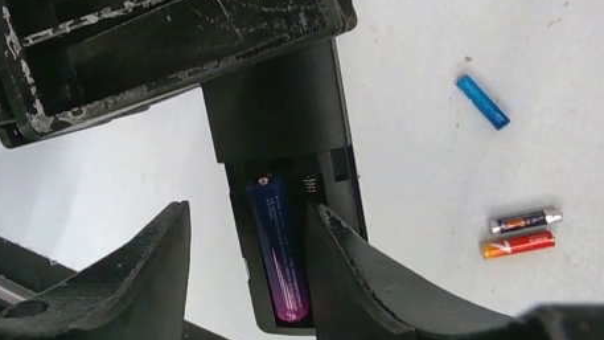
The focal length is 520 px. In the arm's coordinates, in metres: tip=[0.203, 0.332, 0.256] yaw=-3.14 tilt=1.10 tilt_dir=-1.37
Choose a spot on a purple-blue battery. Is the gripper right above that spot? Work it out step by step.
Purple-blue battery: at (267, 195)
Where the gripper would land: (247, 213)
Gap right in the picture ≈ 0.007 m
Gap up in the picture ≈ 0.004 m
Picture right, in the arm's axes = (cos(yaw), sin(yaw)) = (cos(-3.14), sin(-3.14)) = (-1.000, -0.002)
Picture up, in the arm's axes = (-sin(yaw), cos(yaw)) = (0.002, -1.000)
Move = gap right · picture right + gap up · picture up = 0.007 · (-1.000, -0.002) + 0.004 · (0.002, -1.000) = (-0.007, -0.004) m
Goal = tip + move = (0.203, 0.332) + (-0.007, -0.004) = (0.196, 0.328) m
Length of the move = √((-0.007)² + (-0.004)²) = 0.008 m
Lined up (within 0.02 m)? 0.008 < 0.02, so yes
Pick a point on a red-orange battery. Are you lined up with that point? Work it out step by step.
Red-orange battery: at (534, 241)
Where the gripper would land: (247, 213)
Gap right in the picture ≈ 0.103 m
Gap up in the picture ≈ -0.007 m
Picture right, in the arm's axes = (cos(yaw), sin(yaw)) = (cos(-3.14), sin(-3.14)) = (-1.000, -0.002)
Picture up, in the arm's axes = (-sin(yaw), cos(yaw)) = (0.002, -1.000)
Move = gap right · picture right + gap up · picture up = 0.103 · (-1.000, -0.002) + (-0.007) · (0.002, -1.000) = (-0.103, 0.007) m
Goal = tip + move = (0.203, 0.332) + (-0.103, 0.007) = (0.100, 0.339) m
Length of the move = √((-0.103)² + 0.007²) = 0.103 m
Lined up (within 0.02 m)? 0.103 ≥ 0.02, so no
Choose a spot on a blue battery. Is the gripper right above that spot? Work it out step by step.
Blue battery: at (467, 85)
Where the gripper would land: (247, 213)
Gap right in the picture ≈ 0.070 m
Gap up in the picture ≈ 0.097 m
Picture right, in the arm's axes = (cos(yaw), sin(yaw)) = (cos(-3.14), sin(-3.14)) = (-1.000, -0.002)
Picture up, in the arm's axes = (-sin(yaw), cos(yaw)) = (0.002, -1.000)
Move = gap right · picture right + gap up · picture up = 0.070 · (-1.000, -0.002) + 0.097 · (0.002, -1.000) = (-0.070, -0.097) m
Goal = tip + move = (0.203, 0.332) + (-0.070, -0.097) = (0.133, 0.235) m
Length of the move = √((-0.070)² + (-0.097)²) = 0.120 m
Lined up (within 0.02 m)? 0.120 ≥ 0.02, so no
